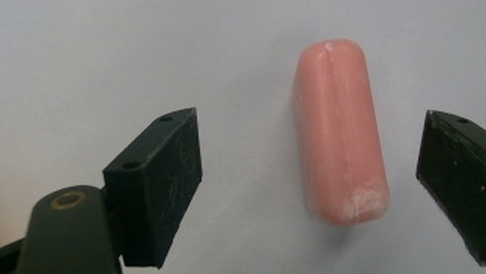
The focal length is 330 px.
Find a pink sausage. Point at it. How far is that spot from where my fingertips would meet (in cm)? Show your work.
Where the fingertips would meet: pixel (303, 124), depth ~ 10.8 cm
Pink sausage: pixel (339, 136), depth ~ 13.1 cm
Ahead = object depth - fingertip depth = 13.1 - 10.8 = 2.3 cm
Right of the fingertips ~ 1.5 cm
Down from the fingertips ~ 0.4 cm
Distance = sqrt(ahead**2 + right**2 + down**2) = sqrt(2.3**2 + 1.5**2 + 0.4**2) = 2.8 cm
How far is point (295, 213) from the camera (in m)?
0.175
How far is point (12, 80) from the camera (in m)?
0.183
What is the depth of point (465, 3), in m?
0.205
